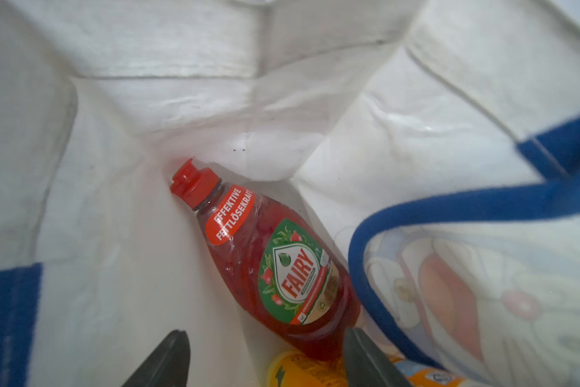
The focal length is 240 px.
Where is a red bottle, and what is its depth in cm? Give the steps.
Location: (285, 278)
Opposite edges: (228, 288), (305, 221)
Apparent size = sqrt((305 - 228)**2 + (288 - 221)**2) = 102 px
True size ~ 8.4 cm
Depth = focal length * true size / apparent size = 240 * 8.4 / 102 = 19.8 cm
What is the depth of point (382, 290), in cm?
19.3
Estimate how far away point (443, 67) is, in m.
0.086
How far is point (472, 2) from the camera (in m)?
0.072
